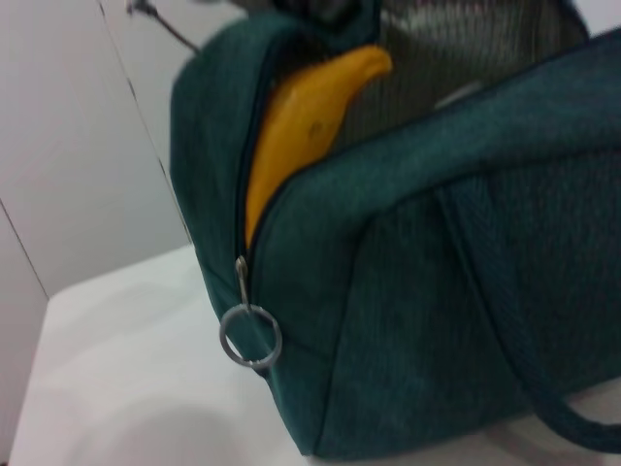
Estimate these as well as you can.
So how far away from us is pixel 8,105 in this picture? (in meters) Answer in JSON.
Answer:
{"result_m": 1.314}
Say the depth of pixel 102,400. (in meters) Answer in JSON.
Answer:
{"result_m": 0.437}
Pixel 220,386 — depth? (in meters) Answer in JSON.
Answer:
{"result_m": 0.413}
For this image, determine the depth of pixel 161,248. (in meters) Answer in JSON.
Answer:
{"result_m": 1.482}
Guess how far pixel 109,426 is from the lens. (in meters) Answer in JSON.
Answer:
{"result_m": 0.395}
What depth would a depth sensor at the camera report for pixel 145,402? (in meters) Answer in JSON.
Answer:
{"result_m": 0.419}
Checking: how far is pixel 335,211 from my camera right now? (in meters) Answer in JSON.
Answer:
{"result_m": 0.227}
